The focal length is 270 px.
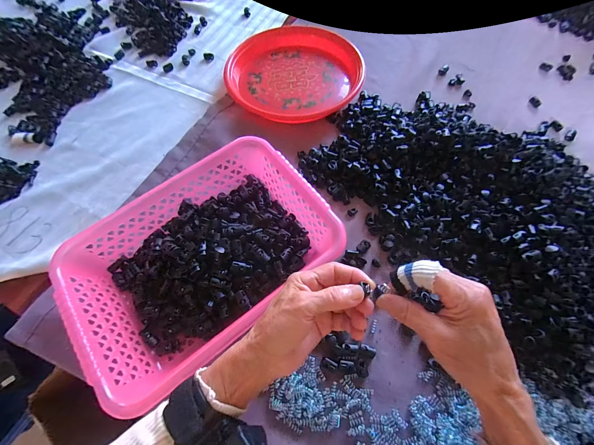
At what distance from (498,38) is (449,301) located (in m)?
0.649

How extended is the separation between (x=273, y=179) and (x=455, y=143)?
11.30 inches

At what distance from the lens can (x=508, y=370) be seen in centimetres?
19.4

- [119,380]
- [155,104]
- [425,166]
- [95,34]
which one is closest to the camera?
[119,380]

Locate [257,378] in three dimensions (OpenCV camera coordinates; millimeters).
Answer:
(-34, 136, 233)

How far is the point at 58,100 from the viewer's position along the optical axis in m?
0.507

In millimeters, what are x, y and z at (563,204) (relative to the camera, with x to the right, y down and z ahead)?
(367, -25, 369)

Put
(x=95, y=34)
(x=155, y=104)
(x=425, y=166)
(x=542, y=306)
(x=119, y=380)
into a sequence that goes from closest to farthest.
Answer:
(x=119, y=380) → (x=542, y=306) → (x=425, y=166) → (x=155, y=104) → (x=95, y=34)

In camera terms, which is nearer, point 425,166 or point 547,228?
point 547,228

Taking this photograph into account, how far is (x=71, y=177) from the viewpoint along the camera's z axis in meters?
0.450

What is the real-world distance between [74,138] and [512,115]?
795 mm

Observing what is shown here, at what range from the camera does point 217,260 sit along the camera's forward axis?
0.333m

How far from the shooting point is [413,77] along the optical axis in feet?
1.758

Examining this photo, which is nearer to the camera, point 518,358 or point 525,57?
point 518,358

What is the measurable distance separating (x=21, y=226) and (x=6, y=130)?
0.214 metres

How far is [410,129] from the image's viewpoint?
1.399 ft

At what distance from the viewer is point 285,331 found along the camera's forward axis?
0.222m

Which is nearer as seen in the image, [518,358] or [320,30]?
[518,358]

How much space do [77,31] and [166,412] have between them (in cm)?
77.6

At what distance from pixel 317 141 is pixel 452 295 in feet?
1.136

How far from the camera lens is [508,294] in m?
0.335

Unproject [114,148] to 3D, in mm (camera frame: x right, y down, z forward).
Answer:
(-324, -131, 473)

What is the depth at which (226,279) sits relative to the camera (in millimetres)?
338
